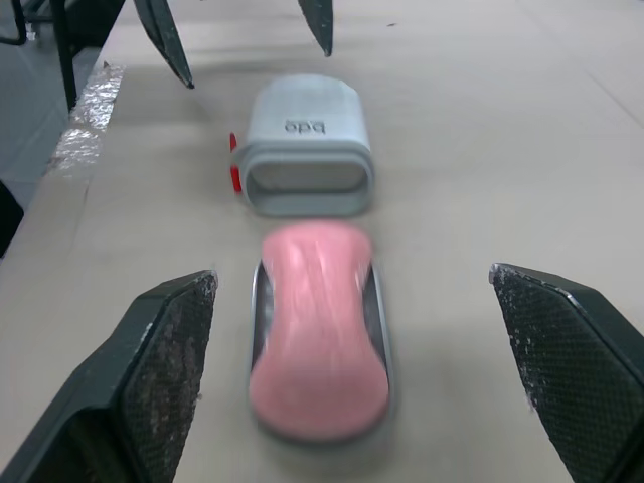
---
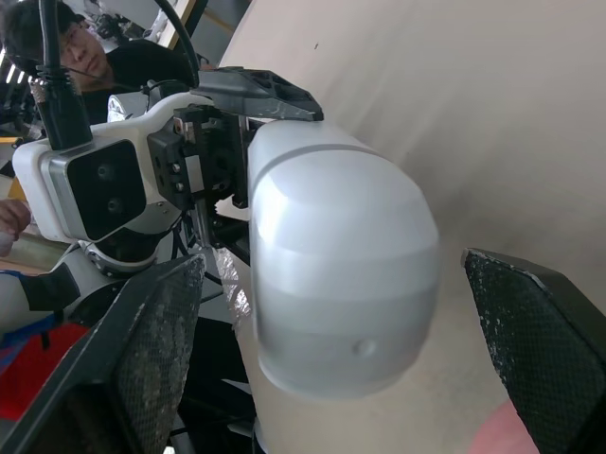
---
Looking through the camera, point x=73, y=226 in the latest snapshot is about 6 inches away.
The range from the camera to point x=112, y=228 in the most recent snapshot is 7 inches.
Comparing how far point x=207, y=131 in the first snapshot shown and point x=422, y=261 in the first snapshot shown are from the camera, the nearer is point x=422, y=261 in the first snapshot shown.
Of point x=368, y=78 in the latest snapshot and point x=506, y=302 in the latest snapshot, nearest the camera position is point x=506, y=302 in the latest snapshot.
